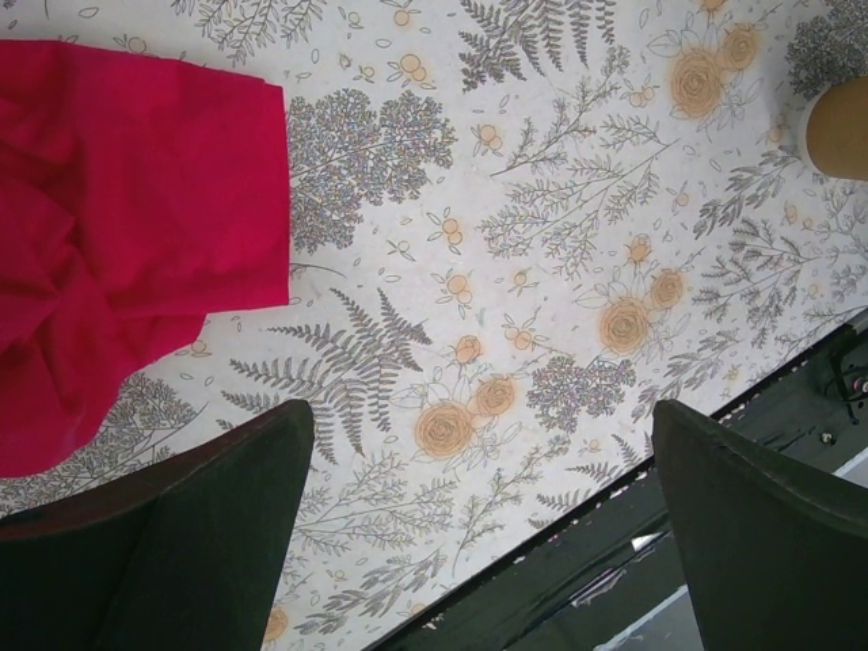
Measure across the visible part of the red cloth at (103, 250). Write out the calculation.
Actual size: about 18.6 cm
Edge pixels: (103, 49), (103, 419)
Apparent size = 419 - 49 = 370 px
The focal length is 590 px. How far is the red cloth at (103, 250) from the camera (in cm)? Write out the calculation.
Depth = focal length * actual size / apparent size = 590 * 18.6 / 370 = 29.7 cm
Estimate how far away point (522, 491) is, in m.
0.424
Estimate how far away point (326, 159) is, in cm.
33.2
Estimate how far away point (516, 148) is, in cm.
36.5
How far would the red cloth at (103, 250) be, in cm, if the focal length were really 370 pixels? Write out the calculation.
Depth = focal length * actual size / apparent size = 370 * 18.6 / 370 = 18.6 cm
